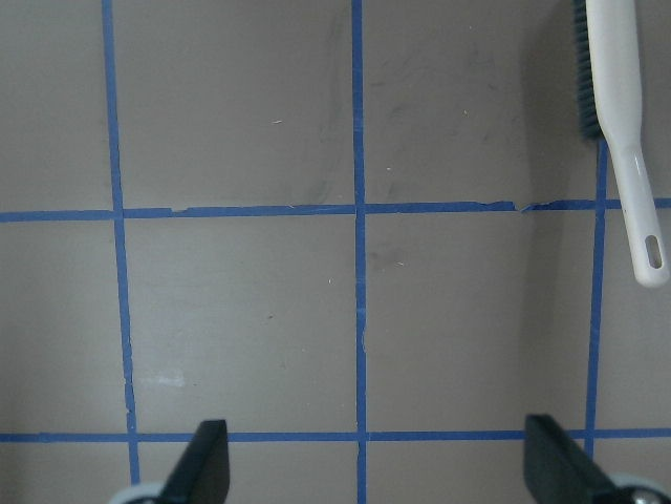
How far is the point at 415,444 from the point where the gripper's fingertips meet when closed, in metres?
0.387

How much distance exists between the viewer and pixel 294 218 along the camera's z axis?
0.488 metres

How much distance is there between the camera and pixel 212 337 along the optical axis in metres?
0.504

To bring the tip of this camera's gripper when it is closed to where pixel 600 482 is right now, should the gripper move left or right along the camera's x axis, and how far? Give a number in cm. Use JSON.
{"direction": "right", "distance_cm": 4.8}

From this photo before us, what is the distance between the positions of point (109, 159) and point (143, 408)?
0.261m

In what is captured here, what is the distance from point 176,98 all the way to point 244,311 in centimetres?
22.2

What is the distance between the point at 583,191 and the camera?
18.83 inches

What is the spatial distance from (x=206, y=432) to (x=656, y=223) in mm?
411

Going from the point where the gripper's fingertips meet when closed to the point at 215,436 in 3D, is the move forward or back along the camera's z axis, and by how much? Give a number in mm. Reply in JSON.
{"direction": "back", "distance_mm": 26}

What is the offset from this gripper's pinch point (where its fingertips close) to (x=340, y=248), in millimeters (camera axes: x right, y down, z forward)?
(-9, -63, 330)

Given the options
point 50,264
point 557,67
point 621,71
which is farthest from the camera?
point 50,264

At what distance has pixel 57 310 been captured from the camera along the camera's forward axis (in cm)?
50.4

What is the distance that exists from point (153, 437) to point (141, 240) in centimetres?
21.0

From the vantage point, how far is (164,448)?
0.520 metres

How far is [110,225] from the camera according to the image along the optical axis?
1.617ft

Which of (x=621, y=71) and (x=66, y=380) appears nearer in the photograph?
(x=621, y=71)

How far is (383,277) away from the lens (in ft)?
1.617

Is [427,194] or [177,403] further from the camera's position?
[177,403]

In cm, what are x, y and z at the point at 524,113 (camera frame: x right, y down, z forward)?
(18.2, -13.5, 47.1)

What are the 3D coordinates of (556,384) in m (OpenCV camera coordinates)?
(0.226, 0.135, 0.502)

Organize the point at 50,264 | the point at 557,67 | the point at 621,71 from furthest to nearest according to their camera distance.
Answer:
the point at 50,264, the point at 557,67, the point at 621,71

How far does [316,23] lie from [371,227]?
0.203 m

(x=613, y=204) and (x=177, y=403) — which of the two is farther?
(x=177, y=403)

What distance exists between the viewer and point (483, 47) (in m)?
0.465

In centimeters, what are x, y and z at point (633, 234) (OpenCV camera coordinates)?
(24.9, -1.6, 40.7)

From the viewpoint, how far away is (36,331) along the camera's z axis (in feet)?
1.665

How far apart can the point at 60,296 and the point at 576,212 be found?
53.0cm
